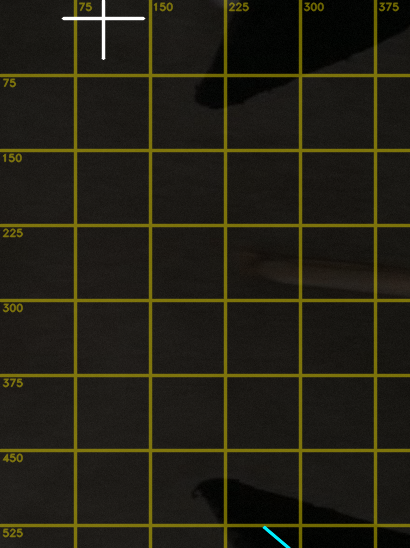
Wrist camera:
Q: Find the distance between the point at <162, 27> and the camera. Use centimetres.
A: around 33.6 centimeters
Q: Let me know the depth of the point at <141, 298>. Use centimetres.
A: around 34.4 centimeters
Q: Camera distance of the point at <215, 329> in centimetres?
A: around 31.8 centimeters
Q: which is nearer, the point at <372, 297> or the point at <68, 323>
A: the point at <372, 297>
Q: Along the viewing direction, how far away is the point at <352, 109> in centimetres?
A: around 28.1 centimeters
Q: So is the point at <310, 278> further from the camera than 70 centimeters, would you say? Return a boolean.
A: false
